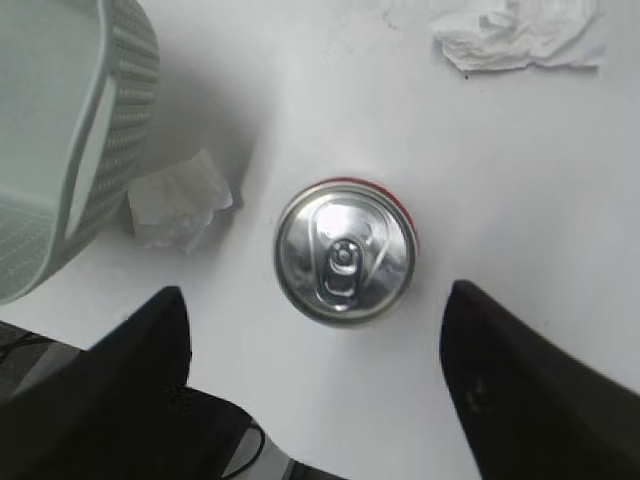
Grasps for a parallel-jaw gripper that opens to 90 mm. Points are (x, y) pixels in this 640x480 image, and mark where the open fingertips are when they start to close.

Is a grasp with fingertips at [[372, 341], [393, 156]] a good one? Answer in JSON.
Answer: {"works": true}

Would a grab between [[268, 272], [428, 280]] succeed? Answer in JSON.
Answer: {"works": true}

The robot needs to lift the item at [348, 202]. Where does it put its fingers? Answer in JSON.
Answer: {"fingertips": [[260, 224], [435, 268]]}

